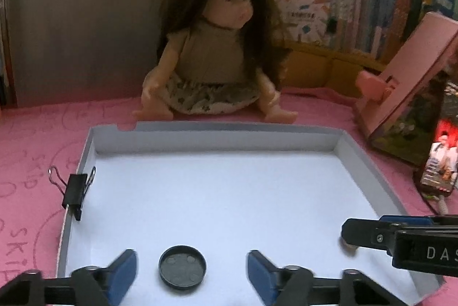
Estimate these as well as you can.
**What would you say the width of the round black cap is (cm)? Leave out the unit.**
3.4

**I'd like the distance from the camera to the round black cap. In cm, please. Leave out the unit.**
19.1

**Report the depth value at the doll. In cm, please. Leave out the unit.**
32.5

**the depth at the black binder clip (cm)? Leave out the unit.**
19.3

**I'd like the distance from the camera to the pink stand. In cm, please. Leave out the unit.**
26.9

